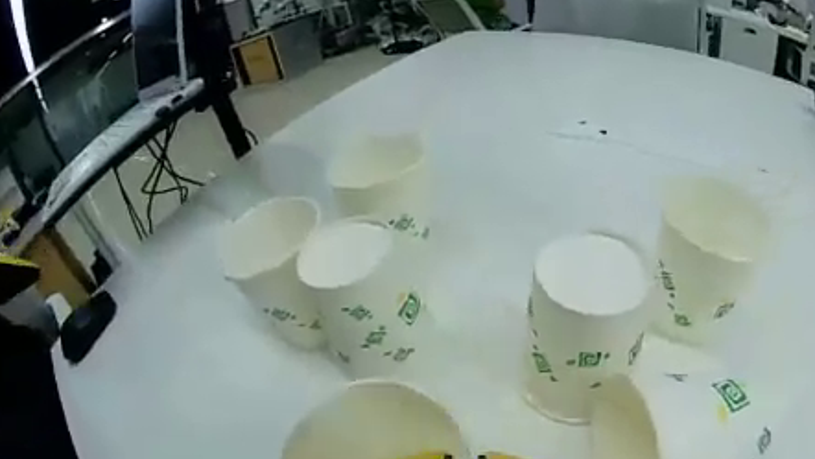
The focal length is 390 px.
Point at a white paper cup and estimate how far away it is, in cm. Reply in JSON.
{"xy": [354, 266], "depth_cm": 18.3}
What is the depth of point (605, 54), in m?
0.70
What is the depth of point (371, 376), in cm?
21.8
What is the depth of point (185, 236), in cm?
39.4
